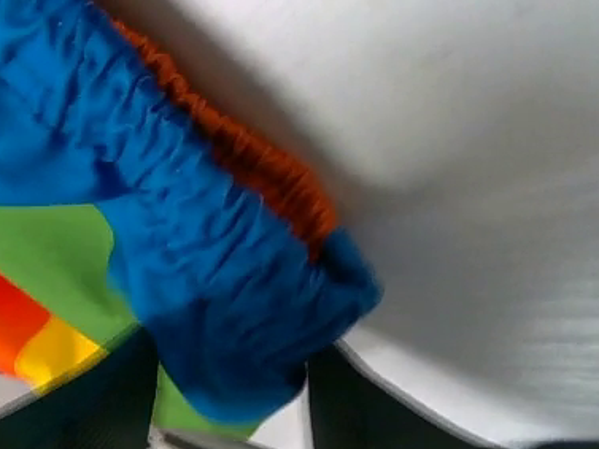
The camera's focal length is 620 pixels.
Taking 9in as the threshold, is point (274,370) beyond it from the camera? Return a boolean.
False
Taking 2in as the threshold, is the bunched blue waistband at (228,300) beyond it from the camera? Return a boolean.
True
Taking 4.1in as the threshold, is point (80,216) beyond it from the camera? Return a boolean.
True
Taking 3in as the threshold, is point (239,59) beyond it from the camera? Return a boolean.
True
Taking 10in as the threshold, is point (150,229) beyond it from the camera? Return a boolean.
False
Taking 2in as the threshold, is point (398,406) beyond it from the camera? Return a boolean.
True
